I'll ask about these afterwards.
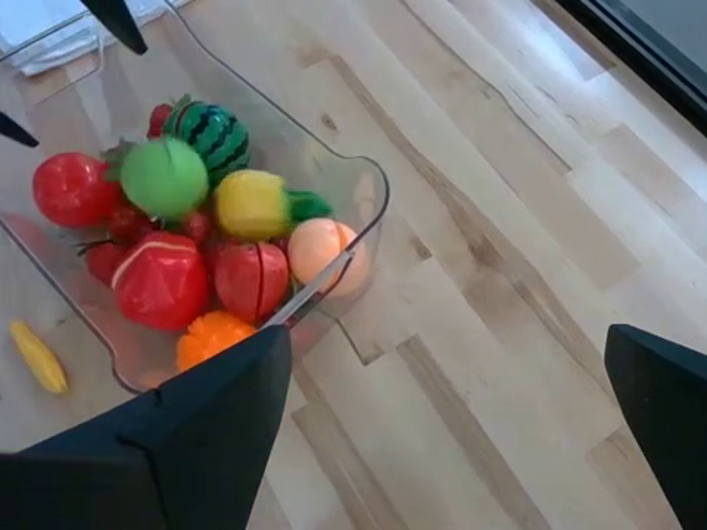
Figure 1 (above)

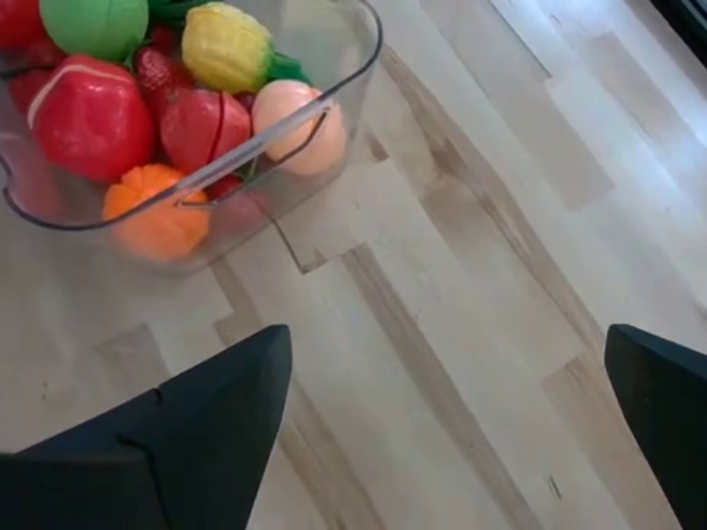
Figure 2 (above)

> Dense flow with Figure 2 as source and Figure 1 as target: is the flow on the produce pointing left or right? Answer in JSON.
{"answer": "right"}
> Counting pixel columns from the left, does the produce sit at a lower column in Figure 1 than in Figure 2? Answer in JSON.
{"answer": "no"}
